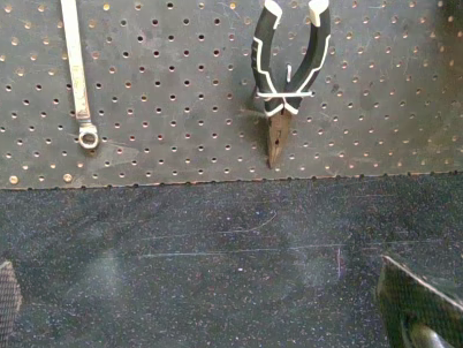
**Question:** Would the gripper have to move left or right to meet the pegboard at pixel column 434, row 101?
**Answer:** Right.

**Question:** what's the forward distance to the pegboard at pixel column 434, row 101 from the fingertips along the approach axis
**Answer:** About 28.2 cm.

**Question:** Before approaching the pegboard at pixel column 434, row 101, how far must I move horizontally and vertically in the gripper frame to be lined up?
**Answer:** Right 22.0 cm and down 4.9 cm.

